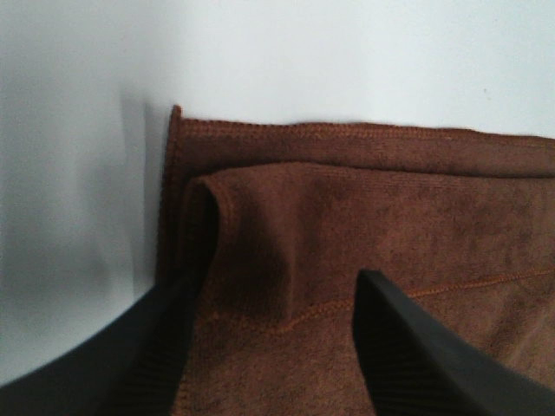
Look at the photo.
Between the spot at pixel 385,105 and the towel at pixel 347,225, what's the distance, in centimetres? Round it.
6 cm

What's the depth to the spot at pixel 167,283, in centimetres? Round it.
11 cm

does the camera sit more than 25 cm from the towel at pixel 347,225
no

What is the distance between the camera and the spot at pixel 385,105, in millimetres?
187 mm

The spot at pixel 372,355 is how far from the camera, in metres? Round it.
0.11 m

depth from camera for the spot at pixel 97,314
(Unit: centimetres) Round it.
13 cm

